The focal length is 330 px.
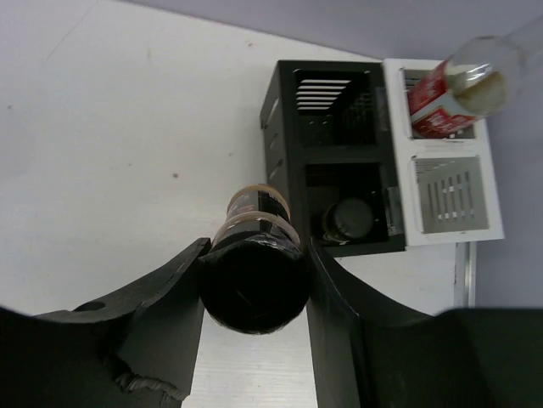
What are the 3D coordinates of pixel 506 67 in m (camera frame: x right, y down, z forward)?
(0.185, -0.111, 0.259)

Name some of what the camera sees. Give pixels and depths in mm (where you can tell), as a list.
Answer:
- black-capped spice shaker (254,293): 123 mm
- wire rack (284,110)

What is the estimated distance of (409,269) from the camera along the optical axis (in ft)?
1.45

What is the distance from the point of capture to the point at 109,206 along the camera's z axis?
1.283ft

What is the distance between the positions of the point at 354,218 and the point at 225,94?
24.5cm

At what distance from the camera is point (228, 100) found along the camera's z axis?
43.2 centimetres

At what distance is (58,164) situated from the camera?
38.8 centimetres

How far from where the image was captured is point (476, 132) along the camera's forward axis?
1.104ft

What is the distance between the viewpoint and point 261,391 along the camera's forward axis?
1.283ft

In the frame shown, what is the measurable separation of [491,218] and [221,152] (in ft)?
1.01

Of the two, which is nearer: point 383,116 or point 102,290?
point 383,116

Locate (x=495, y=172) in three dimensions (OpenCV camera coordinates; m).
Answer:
(0.335, -0.054, 0.492)

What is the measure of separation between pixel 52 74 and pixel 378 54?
0.43 meters

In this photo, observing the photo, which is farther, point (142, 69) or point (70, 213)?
point (142, 69)

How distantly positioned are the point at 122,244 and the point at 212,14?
1.038 ft

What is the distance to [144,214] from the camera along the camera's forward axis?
0.40m

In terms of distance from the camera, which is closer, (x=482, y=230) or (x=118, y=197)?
(x=482, y=230)

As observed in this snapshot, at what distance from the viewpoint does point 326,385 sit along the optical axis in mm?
91
